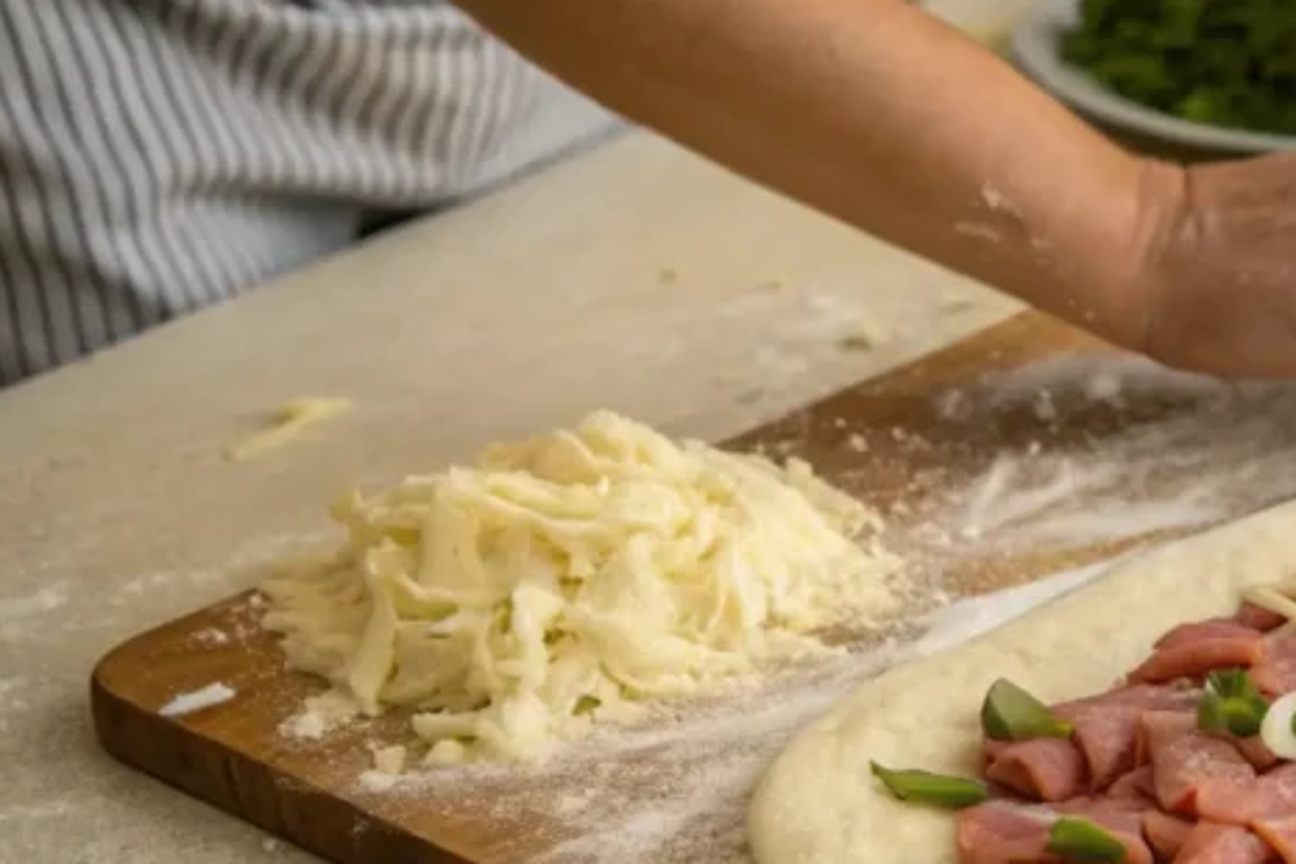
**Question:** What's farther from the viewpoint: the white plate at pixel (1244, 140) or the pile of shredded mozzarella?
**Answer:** the white plate

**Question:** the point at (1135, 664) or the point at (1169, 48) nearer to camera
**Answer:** the point at (1135, 664)

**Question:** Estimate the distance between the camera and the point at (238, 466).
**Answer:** ~1.43m

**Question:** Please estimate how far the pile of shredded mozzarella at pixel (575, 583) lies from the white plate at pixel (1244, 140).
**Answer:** ~0.35m

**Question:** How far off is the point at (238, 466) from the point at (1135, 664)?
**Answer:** ~0.30m

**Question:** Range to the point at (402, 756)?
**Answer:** ~1.27m

